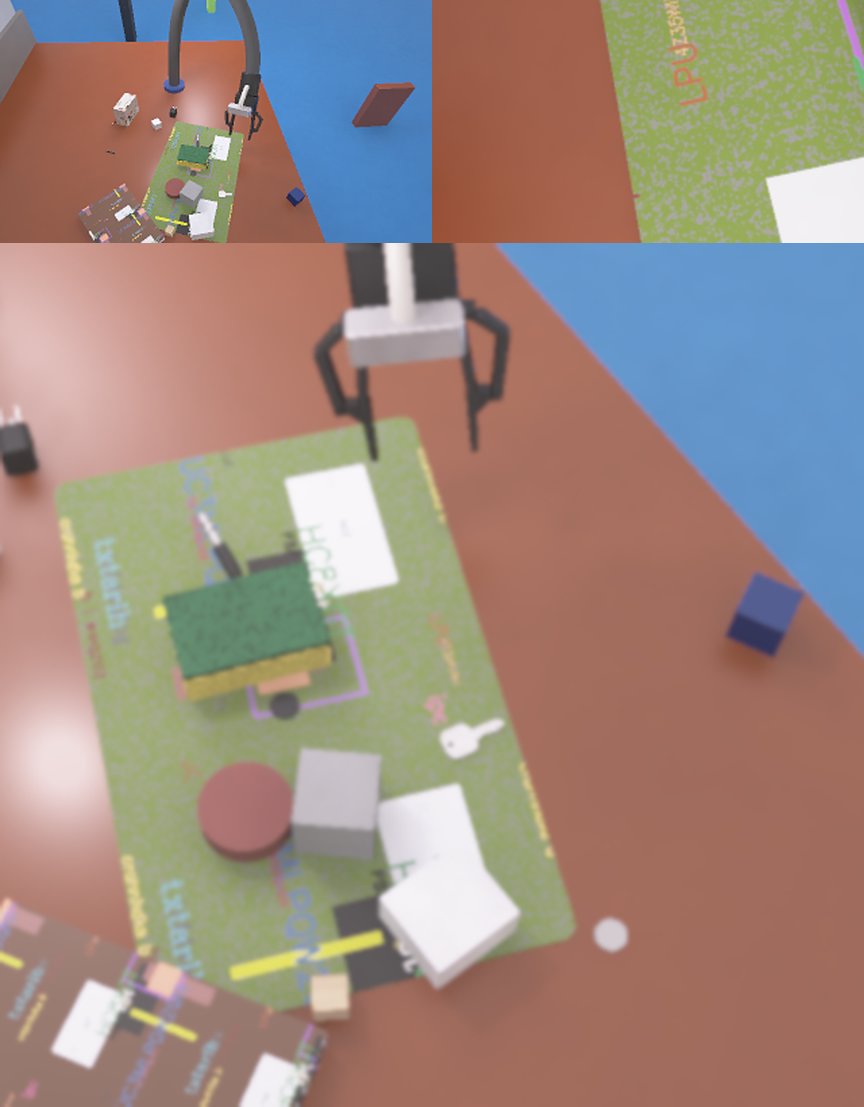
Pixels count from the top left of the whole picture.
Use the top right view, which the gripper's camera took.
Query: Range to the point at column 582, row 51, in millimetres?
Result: roughly 219 mm
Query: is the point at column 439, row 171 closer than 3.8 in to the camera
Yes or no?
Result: no
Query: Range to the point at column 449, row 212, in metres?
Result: roughly 0.207 m
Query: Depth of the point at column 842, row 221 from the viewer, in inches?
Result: roughly 7.1 in
